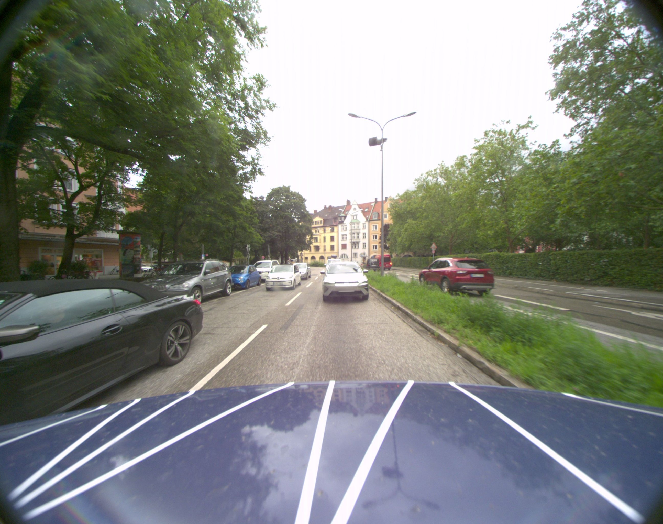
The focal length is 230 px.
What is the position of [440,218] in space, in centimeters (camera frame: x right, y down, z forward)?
(1450, -621, 3149)

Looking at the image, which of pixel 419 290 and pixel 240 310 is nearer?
pixel 240 310

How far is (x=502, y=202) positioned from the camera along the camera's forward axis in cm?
2287

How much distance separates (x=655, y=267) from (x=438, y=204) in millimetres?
24419

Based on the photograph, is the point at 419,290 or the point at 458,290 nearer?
the point at 458,290

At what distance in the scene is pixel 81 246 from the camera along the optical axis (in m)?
24.6

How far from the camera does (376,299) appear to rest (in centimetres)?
985

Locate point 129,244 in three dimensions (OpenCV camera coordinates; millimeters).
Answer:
(-16222, -1611, 18568)

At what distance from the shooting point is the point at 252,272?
14368 millimetres

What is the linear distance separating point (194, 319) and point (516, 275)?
20827mm

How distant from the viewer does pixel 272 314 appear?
7611 mm

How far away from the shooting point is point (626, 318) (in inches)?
269

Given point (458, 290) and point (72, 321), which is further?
point (458, 290)

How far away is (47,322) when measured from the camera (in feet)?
7.94

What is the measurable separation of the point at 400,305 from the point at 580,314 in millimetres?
5531

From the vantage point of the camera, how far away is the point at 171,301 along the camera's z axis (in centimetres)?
446

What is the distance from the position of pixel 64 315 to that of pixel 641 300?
16.1 metres

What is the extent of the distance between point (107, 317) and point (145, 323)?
81 cm

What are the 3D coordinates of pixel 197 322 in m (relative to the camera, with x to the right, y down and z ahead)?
(-2.47, 1.05, 4.25)

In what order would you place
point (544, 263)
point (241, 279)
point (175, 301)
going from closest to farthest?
point (175, 301)
point (241, 279)
point (544, 263)

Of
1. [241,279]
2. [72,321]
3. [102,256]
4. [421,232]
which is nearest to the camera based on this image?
[72,321]

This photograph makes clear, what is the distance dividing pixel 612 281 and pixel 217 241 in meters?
24.8

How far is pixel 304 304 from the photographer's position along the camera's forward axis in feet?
29.4
